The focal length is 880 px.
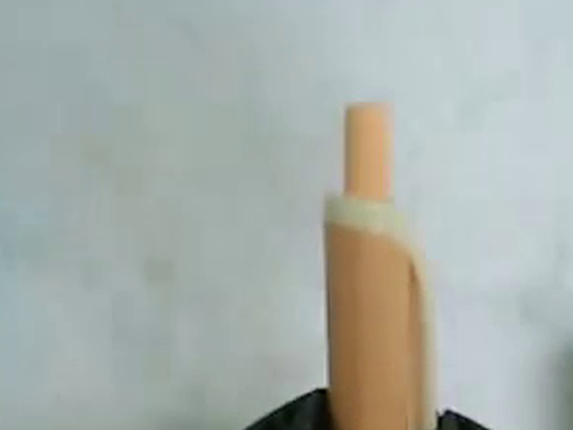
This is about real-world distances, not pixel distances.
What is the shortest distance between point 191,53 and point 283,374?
67 mm

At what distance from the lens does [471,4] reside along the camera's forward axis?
17.5 centimetres

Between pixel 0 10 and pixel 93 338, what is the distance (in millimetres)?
67

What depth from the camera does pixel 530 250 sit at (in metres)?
0.18

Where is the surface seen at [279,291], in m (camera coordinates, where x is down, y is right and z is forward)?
(0.016, -0.001, 0.185)

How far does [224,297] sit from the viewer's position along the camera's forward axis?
186 millimetres

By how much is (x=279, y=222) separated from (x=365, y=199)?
2.47 inches

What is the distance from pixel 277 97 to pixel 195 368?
5.9 centimetres

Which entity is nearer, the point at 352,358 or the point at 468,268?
the point at 352,358

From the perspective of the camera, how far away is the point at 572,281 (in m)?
0.18

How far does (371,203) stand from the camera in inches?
4.79

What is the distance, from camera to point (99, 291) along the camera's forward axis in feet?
0.62

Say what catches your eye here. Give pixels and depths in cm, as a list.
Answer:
- pen [365,273]: 12.1 cm

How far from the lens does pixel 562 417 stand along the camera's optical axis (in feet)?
0.59

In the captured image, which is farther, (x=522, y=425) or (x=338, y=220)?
(x=522, y=425)

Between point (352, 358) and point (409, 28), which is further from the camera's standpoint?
point (409, 28)

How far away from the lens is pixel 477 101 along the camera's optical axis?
0.18 metres

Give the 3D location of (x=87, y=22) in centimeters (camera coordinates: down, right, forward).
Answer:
(-3.7, -3.8, 18.5)
